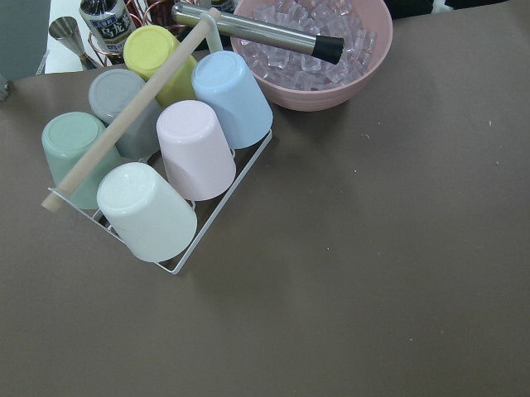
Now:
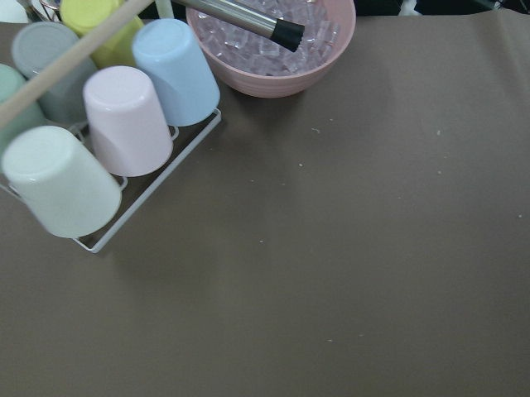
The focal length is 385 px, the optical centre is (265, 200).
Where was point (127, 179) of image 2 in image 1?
[195, 202]
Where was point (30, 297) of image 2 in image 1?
[120, 321]
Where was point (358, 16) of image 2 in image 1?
[394, 20]
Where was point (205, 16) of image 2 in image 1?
[248, 42]
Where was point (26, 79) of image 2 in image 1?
[104, 123]
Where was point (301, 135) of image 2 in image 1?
[350, 142]
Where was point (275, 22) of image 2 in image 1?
[314, 39]
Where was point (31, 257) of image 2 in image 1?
[116, 284]
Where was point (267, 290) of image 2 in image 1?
[339, 295]
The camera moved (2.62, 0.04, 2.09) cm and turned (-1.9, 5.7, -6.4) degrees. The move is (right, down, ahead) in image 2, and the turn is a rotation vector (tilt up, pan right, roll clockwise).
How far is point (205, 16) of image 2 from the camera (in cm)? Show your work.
In image 1: (248, 42)
Lens distortion: small
Corrected for the turn = (248, 42) rotated by (1.9, -5.7, 6.4) degrees = (228, 23)
Parallax in x = 228 - 205 = 23 px
Pixels from centre = 228 - 265 = -37 px
Depth = (focal length * move right - pixels from centre * move ahead) / parallax = (385 * 2.62 - (-37) * 2.09) / 23 = (1008.7 - (-77.33)) / 23 = 1086.03 / 23 = 47.2 cm
